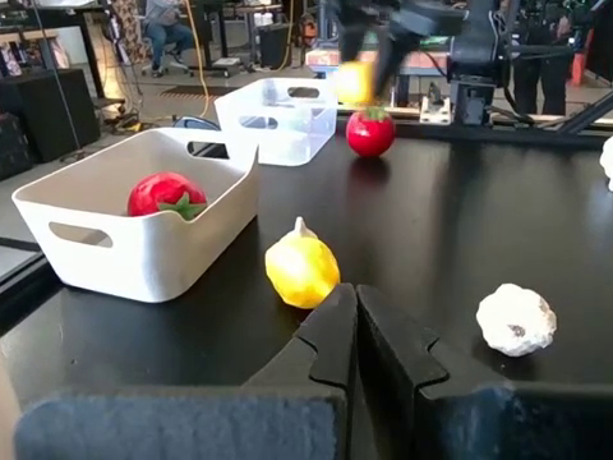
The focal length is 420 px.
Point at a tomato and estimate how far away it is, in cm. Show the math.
Position in the image: (166, 192)
Endpoints: (131, 193), (205, 197)
Apparent size = √((205 - 131)² + (197 - 193)²) = 74 px
Real size ≈ 6.4 cm
Depth = focal length × real size / apparent size = 420 × 6.4 / 74 = 36.3 cm
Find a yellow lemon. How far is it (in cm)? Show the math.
Position in the image: (356, 72)
Endpoints: (353, 61), (355, 105)
Apparent size = √((355 - 353)² + (105 - 61)²) = 44 px
Real size ≈ 4.6 cm
Depth = focal length × real size / apparent size = 420 × 4.6 / 44 = 43.9 cm
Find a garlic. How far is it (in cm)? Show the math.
Position in the image: (515, 314)
Endpoints: (488, 343), (543, 300)
Apparent size = √((543 - 488)² + (343 - 300)²) = 70 px
Real size ≈ 4.4 cm
Depth = focal length × real size / apparent size = 420 × 4.4 / 70 = 26.4 cm
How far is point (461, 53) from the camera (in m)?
0.601
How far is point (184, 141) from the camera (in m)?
0.459
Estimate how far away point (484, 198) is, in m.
0.471
